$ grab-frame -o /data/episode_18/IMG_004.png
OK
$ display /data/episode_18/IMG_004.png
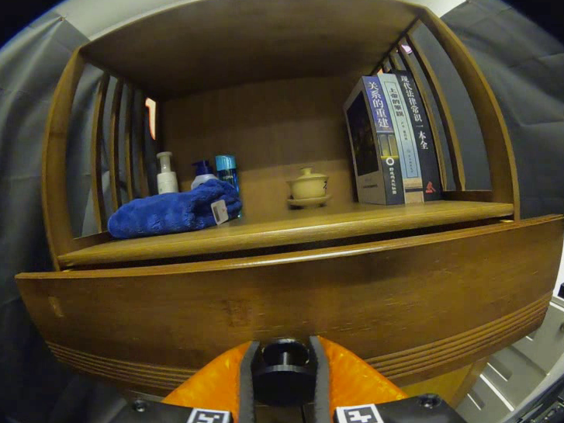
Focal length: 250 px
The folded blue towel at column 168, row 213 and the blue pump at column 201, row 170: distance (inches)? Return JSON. {"estimate_in": 10.3}
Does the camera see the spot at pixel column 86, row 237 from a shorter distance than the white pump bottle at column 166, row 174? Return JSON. {"estimate": true}
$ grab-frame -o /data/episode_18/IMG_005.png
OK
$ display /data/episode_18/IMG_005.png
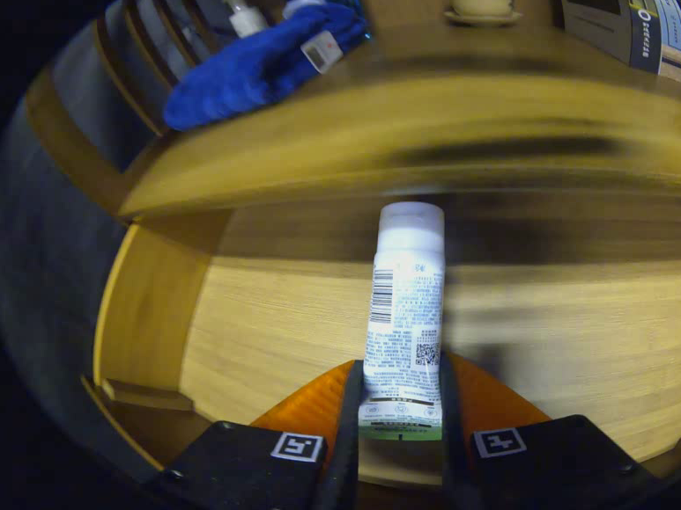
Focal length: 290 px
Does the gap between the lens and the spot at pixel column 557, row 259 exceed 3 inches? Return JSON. {"estimate": true}
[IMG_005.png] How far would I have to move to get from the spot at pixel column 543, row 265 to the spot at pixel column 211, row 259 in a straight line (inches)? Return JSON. {"estimate_in": 10.6}
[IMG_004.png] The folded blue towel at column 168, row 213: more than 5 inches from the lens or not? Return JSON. {"estimate": true}
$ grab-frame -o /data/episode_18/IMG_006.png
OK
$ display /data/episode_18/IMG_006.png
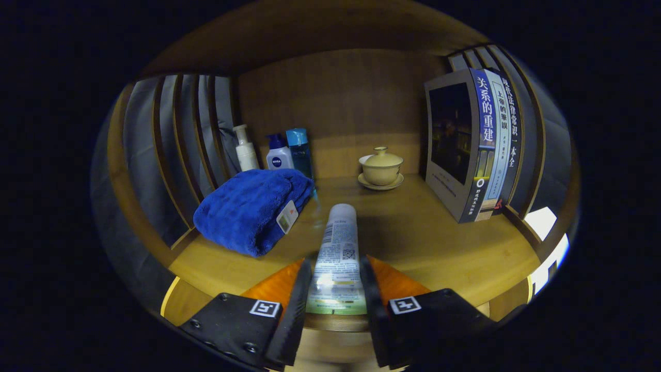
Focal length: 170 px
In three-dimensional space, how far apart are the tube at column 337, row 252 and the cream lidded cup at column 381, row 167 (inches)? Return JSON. {"estimate_in": 7.4}
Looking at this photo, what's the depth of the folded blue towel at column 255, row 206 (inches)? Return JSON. {"estimate_in": 8.0}
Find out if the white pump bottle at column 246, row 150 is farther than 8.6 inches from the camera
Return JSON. {"estimate": true}
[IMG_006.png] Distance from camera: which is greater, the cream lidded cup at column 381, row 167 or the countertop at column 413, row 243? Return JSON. {"estimate": "cream lidded cup"}
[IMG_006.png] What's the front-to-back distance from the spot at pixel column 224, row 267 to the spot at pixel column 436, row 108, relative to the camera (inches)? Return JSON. {"estimate_in": 1.9}
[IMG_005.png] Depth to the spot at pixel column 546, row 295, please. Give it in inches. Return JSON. {"estimate_in": 5.1}
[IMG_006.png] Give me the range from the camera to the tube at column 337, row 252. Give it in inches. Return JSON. {"estimate_in": 6.3}
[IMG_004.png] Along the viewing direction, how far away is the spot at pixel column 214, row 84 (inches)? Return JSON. {"estimate_in": 22.5}
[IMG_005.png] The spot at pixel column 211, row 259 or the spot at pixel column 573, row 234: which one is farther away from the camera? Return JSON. {"estimate": "spot at pixel column 211, row 259"}
